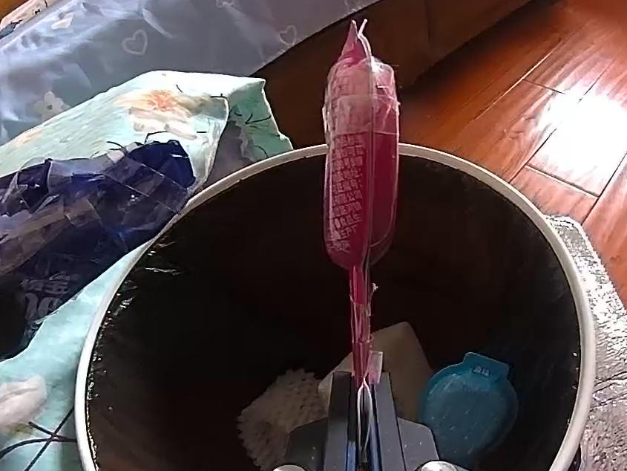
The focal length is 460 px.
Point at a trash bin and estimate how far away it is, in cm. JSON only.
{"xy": [234, 298], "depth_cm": 23.9}
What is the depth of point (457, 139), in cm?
92.0
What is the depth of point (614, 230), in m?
0.692
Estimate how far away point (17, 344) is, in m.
0.117
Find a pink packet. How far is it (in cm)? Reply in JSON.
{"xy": [363, 97], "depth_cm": 8.9}
